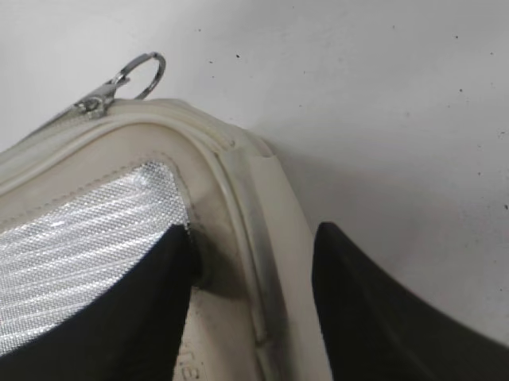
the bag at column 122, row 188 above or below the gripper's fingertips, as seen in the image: Above.
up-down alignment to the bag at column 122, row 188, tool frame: 2 cm up.
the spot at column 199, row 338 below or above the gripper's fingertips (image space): Below.
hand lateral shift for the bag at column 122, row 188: 4 cm left.
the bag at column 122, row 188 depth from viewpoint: 12 cm.
